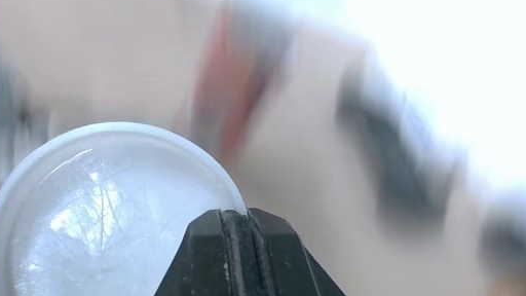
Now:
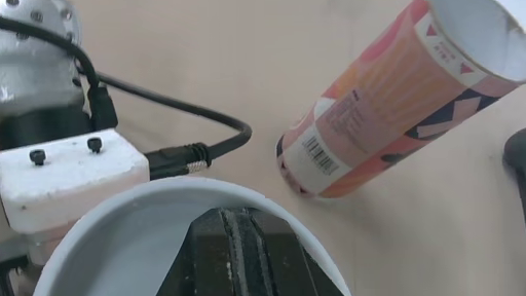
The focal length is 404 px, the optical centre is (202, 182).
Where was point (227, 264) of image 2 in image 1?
on the gripper
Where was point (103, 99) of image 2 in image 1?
moved
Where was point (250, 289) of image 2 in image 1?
on the gripper
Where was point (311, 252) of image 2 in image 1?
on the gripper
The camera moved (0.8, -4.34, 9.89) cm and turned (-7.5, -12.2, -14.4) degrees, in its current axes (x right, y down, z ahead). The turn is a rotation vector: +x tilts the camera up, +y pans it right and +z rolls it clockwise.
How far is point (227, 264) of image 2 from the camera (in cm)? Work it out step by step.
In image 1: it moves with the camera, so can't triangulate
Estimated depth ≈ 6.8 cm
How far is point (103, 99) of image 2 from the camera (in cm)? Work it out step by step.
In image 1: it moved, so can't triangulate
Estimated depth ≈ 22.0 cm
